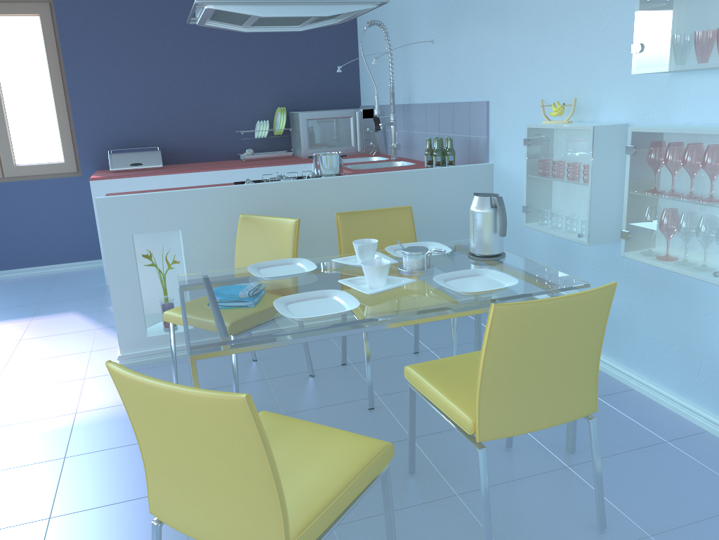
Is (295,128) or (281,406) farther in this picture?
(295,128)

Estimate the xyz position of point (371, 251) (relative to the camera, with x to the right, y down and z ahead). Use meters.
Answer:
(0.04, -0.06, 2.17)

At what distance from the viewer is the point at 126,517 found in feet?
6.04

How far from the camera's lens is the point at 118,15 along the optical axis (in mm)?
4534

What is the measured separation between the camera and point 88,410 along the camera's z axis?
253 centimetres

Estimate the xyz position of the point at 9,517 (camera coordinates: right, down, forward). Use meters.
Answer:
(-1.05, 0.74, 1.87)

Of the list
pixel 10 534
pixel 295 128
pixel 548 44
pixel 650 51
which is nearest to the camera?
pixel 10 534

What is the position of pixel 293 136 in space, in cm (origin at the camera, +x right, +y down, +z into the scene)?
(-53, -107, 500)

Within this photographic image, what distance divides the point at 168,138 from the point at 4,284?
1.60 metres

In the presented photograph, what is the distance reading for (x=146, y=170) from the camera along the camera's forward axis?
452 cm

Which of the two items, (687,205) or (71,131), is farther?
(71,131)

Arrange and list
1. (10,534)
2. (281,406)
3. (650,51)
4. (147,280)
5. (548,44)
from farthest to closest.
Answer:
(147,280) → (548,44) → (281,406) → (650,51) → (10,534)

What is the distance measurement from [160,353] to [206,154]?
239 cm

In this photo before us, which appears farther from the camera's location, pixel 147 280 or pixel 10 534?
pixel 147 280

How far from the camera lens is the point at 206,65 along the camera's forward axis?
15.7 ft

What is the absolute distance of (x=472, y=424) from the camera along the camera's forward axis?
1.54 meters

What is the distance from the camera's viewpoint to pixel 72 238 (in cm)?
479

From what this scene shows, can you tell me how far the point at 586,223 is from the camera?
7.82 feet

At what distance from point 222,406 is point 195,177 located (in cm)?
359

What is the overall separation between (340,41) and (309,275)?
350 cm

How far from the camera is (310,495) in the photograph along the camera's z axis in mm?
1275

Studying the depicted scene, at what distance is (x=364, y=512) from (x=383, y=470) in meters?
0.44

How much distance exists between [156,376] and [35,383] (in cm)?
54
